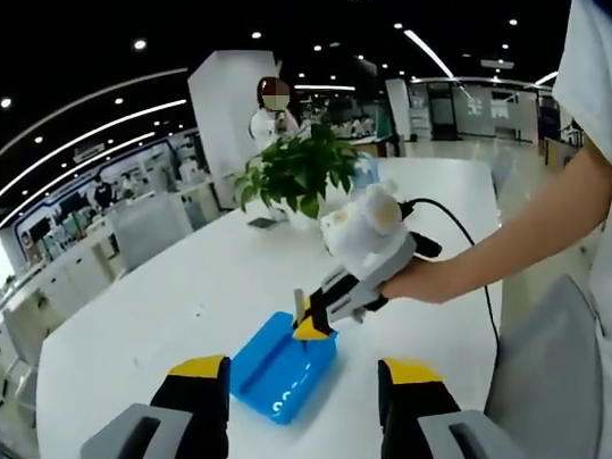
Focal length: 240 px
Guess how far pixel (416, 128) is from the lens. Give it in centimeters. Estimated at 532.2cm.
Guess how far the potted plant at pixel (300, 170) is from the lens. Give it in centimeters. Estimated at 63.9cm.
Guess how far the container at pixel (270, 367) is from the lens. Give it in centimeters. Estimated at 34.8cm.
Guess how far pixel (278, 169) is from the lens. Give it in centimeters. Estimated at 67.9cm.
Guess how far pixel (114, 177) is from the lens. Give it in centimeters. Estimated at 381.2cm.
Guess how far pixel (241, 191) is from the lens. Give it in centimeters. Estimated at 73.2cm.
